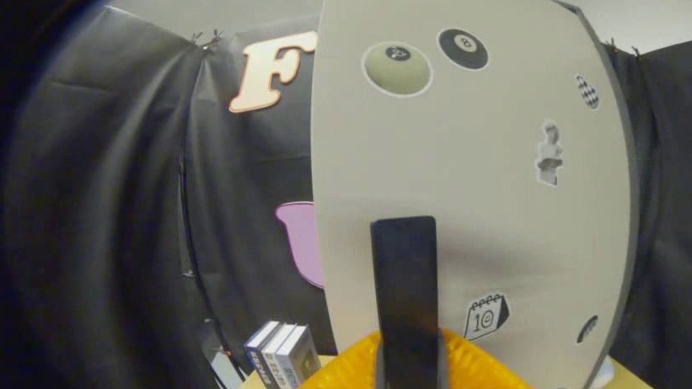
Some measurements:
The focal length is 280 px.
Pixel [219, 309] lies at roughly 77.8 cm from the camera.
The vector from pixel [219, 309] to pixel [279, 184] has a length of 51.0 cm.
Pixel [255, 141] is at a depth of 76.8 cm.
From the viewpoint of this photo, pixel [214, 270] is 78.2 cm away.
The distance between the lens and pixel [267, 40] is 74.3 cm.
